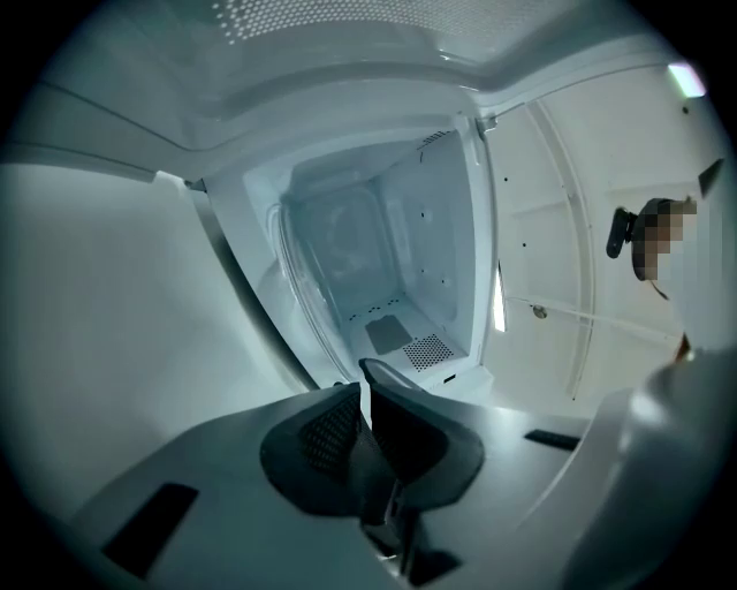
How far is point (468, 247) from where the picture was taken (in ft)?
0.53

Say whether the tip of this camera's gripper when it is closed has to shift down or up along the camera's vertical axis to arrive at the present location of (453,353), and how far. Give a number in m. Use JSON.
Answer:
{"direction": "down", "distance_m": 0.035}

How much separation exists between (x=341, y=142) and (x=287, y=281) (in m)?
0.11

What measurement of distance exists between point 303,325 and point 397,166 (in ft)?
0.79

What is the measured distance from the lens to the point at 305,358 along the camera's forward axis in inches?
6.08

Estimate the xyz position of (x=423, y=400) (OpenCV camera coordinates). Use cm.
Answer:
(2.7, 5.2, 7.6)

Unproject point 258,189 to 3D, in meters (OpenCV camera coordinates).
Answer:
(-0.082, -0.079, 0.104)

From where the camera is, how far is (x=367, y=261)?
1.260 ft

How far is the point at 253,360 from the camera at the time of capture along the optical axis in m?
0.12

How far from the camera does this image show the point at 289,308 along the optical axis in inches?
5.19

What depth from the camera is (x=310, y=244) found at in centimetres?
33.8

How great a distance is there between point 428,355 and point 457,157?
257 millimetres

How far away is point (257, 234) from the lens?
0.10 meters

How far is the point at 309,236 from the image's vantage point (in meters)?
0.33

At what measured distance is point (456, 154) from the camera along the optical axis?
0.12m

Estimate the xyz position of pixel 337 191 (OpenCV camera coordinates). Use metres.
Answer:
(-0.060, -0.202, 0.305)

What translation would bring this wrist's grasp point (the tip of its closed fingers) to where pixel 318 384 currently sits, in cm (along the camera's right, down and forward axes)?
(-6.3, 4.2, 6.2)

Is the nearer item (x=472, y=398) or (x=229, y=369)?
(x=229, y=369)

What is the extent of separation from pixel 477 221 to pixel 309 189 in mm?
259

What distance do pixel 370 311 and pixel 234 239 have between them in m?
0.34

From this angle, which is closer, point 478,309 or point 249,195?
point 249,195

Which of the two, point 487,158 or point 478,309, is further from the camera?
point 478,309

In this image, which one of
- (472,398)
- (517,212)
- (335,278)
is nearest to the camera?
(472,398)

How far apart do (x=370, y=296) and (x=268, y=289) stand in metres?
0.31

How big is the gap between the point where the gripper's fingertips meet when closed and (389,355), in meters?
0.18

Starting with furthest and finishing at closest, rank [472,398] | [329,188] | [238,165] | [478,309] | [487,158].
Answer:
[329,188], [472,398], [478,309], [487,158], [238,165]

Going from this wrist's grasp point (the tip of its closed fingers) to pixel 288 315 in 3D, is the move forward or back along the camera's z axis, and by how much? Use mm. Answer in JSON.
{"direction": "forward", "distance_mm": 24}
